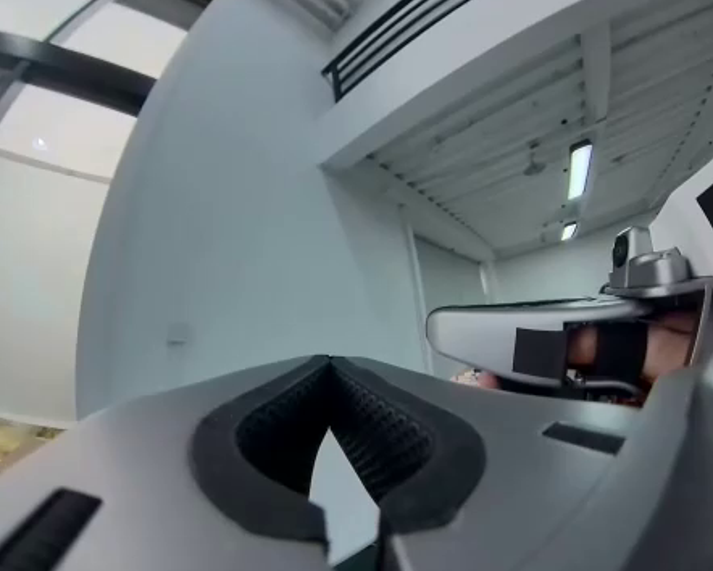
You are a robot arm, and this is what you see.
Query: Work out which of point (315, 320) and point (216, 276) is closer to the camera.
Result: point (216, 276)
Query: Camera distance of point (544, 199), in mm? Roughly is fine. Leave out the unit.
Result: 2982
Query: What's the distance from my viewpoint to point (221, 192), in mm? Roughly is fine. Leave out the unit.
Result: 985
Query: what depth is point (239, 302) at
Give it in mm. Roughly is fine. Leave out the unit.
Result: 1022
